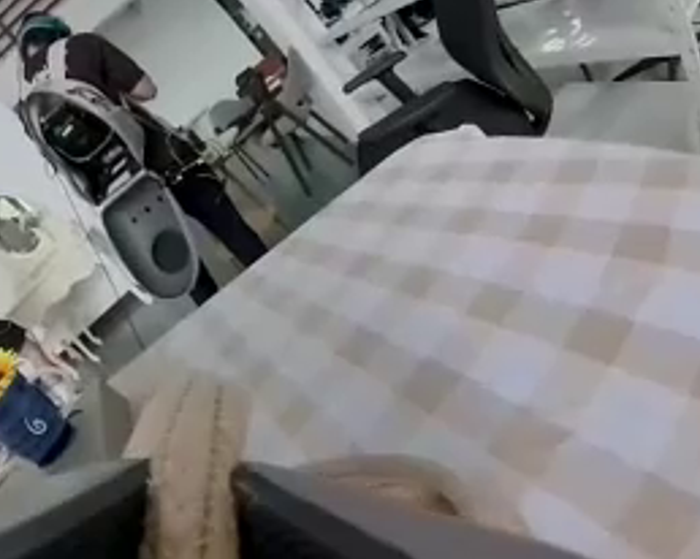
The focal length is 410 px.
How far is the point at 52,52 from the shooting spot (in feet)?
3.30

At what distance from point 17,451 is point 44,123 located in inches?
46.88

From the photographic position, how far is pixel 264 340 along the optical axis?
1.305 feet

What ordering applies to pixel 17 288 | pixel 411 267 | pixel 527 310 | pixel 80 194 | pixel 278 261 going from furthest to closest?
pixel 17 288
pixel 80 194
pixel 278 261
pixel 411 267
pixel 527 310

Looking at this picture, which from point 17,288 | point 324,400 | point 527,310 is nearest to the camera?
point 527,310

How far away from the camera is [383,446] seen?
0.25 meters

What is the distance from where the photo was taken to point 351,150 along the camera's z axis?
267.4cm

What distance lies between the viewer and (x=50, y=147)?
1.07 meters

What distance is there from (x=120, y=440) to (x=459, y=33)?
121.4cm

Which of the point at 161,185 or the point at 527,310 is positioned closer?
the point at 527,310

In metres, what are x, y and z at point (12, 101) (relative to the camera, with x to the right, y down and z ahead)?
(-3.454, -1.964, 3.130)

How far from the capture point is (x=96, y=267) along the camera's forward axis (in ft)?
8.65

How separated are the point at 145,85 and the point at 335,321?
1275 mm

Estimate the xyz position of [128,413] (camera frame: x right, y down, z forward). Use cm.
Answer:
(-24.5, 16.2, 41.7)

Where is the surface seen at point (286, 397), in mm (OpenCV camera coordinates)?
(-47, 94, 323)

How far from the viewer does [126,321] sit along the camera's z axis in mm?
3077

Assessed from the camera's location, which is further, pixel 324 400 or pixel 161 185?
pixel 161 185

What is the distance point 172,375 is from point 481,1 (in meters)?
0.98

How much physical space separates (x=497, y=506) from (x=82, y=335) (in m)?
3.48

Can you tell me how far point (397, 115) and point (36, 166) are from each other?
2982mm

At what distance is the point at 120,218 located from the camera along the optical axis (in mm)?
1297

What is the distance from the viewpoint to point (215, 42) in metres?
4.78

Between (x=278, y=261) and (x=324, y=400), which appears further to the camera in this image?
(x=278, y=261)
